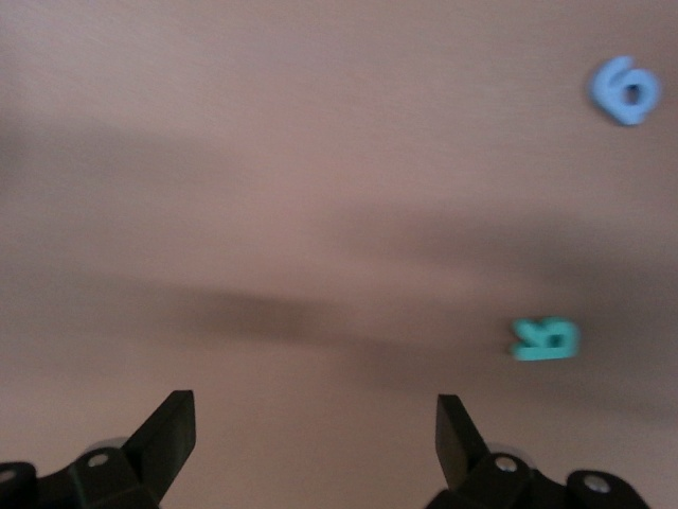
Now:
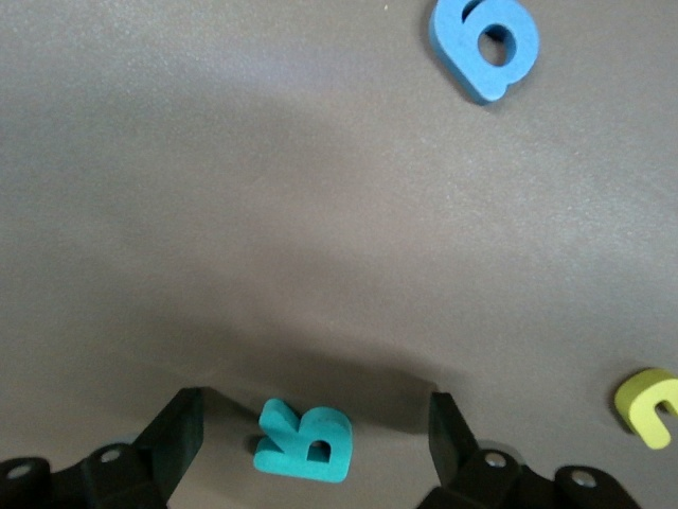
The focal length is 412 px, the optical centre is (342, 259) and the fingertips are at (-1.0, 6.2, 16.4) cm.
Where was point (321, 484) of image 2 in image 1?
[561, 360]
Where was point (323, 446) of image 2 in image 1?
[558, 338]
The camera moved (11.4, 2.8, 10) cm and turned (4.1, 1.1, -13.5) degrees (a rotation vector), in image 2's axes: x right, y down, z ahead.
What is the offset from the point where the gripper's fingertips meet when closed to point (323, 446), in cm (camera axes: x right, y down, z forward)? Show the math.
Same point in image 1: (558, 338)
Lens distortion: small
Without the rotation = (558, 338) rotated by (-4.1, -1.1, 13.5) degrees = (524, 416)
Parallax in x = 524 - 323 = 201 px
Pixels from centre = 524 - 342 = 182 px
Depth = (focal length × move right - pixels from centre × move ahead) / parallax = (412 × 11.4 - 182 × 10) / 201 = (4696.8 - 1820) / 201 = 2876.8 / 201 = 14.3 cm
Right of the camera = (x - centre x) × depth / focal length = (323 - 342) × 14.3 / 412 = -0.7 cm
Down from the camera = (y - centre y) × depth / focal length = (446 - 259) × 14.3 / 412 = 6.5 cm
Offset = (right, down, depth) - fingertips = (-0.7, 6.5, 14.3) - (-1.0, 6.2, 16.4) = (0.3, 0.3, -2.1) cm
Between the fingers? yes
